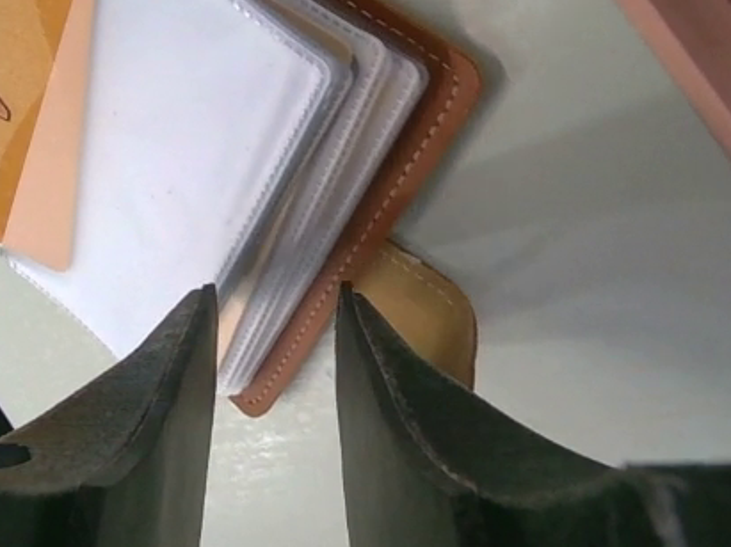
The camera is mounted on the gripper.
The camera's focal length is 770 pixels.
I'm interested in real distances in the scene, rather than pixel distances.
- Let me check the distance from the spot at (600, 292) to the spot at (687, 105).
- 37 mm.
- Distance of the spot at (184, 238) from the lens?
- 147 mm.
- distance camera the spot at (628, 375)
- 151 mm.
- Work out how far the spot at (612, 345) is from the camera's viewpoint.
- 149 mm.
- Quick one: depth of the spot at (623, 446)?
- 159 mm.
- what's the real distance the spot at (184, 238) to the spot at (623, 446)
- 95 mm.
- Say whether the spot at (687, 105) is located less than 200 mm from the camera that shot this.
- Yes.
